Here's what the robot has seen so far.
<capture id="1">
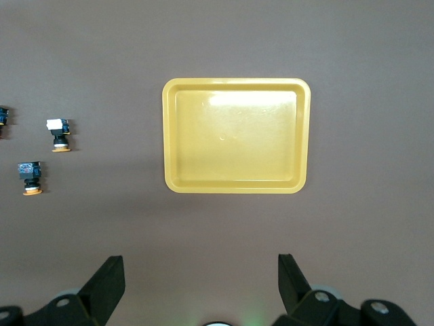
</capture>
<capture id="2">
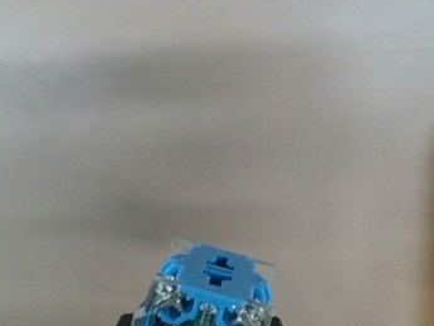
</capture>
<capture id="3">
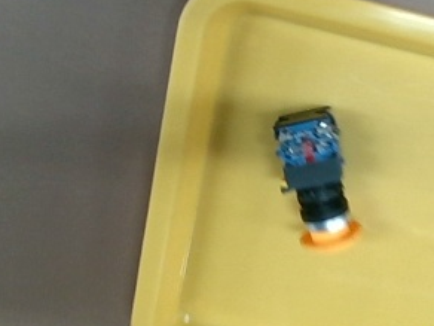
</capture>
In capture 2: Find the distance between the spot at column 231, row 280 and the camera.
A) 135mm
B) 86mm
A) 135mm

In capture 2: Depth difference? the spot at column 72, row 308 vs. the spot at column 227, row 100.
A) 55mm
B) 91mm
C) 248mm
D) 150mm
A) 55mm

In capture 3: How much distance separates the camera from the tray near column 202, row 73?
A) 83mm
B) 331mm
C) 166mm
B) 331mm

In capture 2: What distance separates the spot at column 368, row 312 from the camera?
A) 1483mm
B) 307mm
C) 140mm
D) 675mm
B) 307mm

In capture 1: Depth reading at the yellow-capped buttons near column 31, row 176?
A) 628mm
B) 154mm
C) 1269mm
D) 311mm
A) 628mm

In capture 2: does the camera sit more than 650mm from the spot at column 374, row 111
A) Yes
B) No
B) No

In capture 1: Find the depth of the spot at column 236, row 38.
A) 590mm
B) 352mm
A) 590mm

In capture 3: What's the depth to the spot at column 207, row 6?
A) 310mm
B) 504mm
A) 310mm

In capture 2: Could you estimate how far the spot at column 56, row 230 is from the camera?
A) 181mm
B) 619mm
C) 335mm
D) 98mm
C) 335mm

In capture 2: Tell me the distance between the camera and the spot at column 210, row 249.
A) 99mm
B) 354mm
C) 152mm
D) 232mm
C) 152mm

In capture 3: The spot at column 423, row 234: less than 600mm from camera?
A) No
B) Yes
B) Yes

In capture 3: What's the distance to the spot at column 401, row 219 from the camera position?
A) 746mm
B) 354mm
B) 354mm

